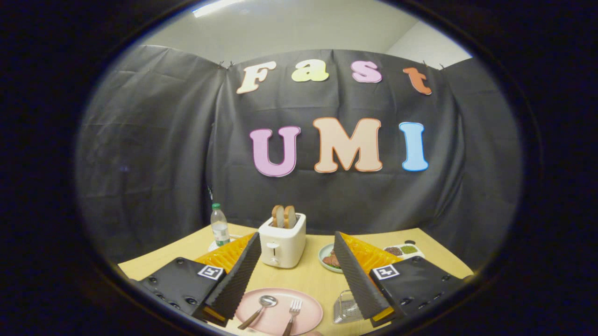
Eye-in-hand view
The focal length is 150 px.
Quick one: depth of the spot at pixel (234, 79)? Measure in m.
0.822 m
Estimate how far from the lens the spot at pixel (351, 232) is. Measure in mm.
726 mm
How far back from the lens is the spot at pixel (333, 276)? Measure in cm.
36.8 cm
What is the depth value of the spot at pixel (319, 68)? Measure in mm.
704 mm
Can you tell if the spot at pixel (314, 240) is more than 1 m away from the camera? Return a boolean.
false
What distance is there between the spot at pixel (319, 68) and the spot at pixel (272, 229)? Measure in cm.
97.5 cm
